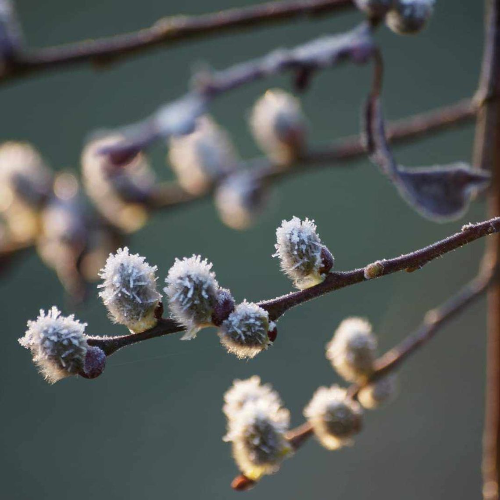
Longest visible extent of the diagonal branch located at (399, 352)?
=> about 8 cm
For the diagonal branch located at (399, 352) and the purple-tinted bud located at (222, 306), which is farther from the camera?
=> the diagonal branch
